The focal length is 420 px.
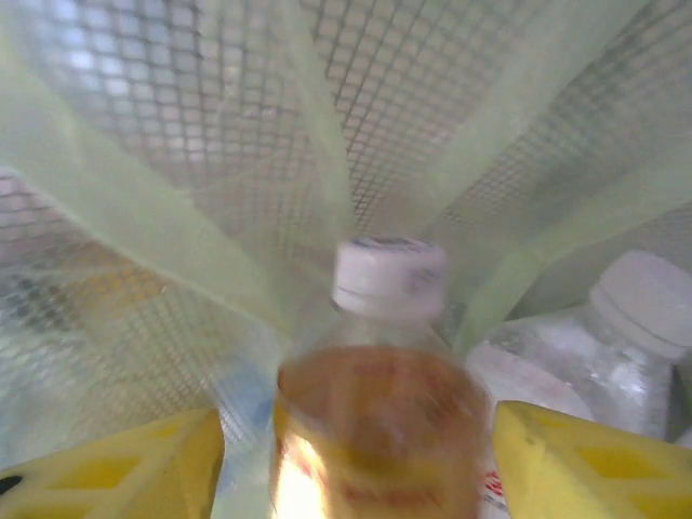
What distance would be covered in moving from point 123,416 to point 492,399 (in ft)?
0.40

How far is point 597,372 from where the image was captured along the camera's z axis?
0.428 feet

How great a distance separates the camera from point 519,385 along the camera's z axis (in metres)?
0.14

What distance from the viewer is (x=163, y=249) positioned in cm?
10.4

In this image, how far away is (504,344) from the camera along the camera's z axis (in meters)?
0.15

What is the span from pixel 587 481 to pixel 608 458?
15mm

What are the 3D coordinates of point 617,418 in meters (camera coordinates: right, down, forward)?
(0.081, 0.048, 0.125)

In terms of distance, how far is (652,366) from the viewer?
0.395 ft

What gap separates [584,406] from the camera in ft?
0.43

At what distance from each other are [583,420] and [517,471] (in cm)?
1.6

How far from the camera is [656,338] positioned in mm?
118

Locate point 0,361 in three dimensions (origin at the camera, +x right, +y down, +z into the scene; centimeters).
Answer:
(-8.8, 2.6, 10.6)

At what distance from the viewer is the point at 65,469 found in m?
0.07

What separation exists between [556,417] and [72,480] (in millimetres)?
85

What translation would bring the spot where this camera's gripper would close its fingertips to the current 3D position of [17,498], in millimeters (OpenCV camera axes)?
(-48, -3, -34)

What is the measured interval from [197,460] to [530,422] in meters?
0.06

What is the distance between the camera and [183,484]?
0.244ft

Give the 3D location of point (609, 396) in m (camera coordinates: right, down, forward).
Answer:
(0.080, 0.042, 0.127)
